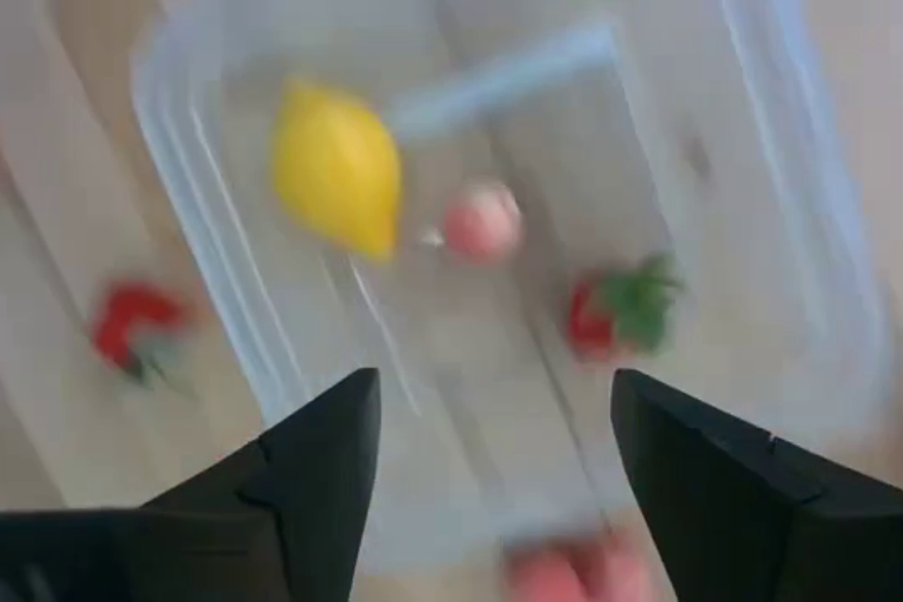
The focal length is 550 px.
Sliding the yellow lemon away from the pink berry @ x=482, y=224? Push it left or right, as the camera sees it?
=> Left
To group a napkin with the strawberry @ x=619, y=300, which side of the photo, left or right, should it be placed on?
=> Right
Of the two ends of the x-interval covering the yellow lemon and the pink berry, which, left or right, is set by the yellow lemon?
=> Left
Which way should the strawberry @ x=619, y=300 be pushed to move it toward the middle of the photo, right or left?
=> Left
